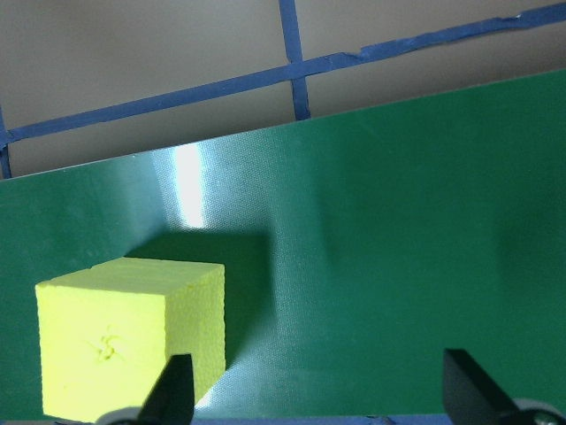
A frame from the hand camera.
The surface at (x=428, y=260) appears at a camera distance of 19.3 centimeters.
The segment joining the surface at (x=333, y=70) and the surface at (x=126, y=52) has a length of 14.9 centimeters.
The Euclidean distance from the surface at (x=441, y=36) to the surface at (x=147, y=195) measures 19.4 centimeters.
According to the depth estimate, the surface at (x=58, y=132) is 31.3 centimeters from the camera.
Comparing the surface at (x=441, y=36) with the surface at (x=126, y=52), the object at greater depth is the surface at (x=126, y=52).
